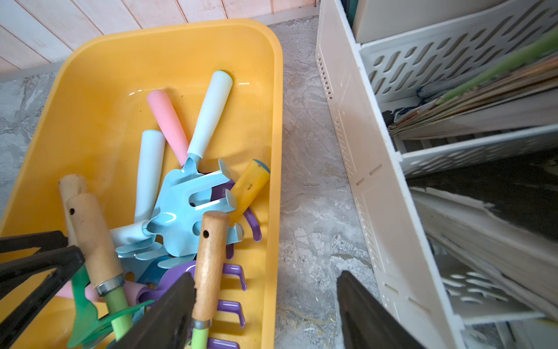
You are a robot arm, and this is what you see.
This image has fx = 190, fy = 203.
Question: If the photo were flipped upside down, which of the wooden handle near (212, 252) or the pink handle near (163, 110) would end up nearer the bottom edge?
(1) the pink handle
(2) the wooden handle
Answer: (1) the pink handle

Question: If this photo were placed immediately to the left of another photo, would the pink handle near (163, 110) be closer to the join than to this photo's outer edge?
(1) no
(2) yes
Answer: (1) no

